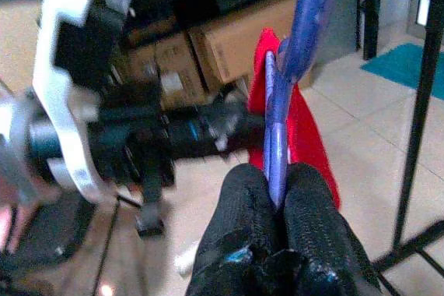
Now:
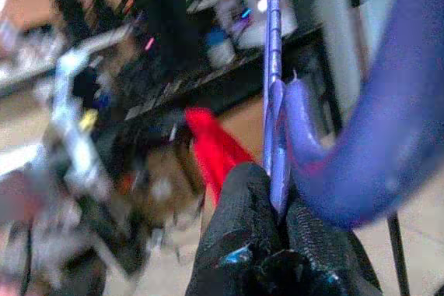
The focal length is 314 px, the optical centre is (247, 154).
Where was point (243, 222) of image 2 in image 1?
on the gripper
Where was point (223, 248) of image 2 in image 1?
on the gripper
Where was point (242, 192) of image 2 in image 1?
on the gripper
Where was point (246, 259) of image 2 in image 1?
on the gripper
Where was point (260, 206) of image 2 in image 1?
on the gripper
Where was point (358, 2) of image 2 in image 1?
out of view
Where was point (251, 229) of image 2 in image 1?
on the gripper
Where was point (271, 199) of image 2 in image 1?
on the gripper
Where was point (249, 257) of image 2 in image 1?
on the gripper
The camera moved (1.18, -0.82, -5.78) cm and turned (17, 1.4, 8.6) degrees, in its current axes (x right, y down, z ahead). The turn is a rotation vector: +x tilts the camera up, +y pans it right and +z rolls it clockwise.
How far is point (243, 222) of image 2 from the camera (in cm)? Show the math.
Same point in image 1: it moves with the camera, so can't triangulate
Estimated depth ≈ 6.7 cm
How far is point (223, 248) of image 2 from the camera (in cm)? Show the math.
Same point in image 1: it moves with the camera, so can't triangulate
Estimated depth ≈ 6.2 cm
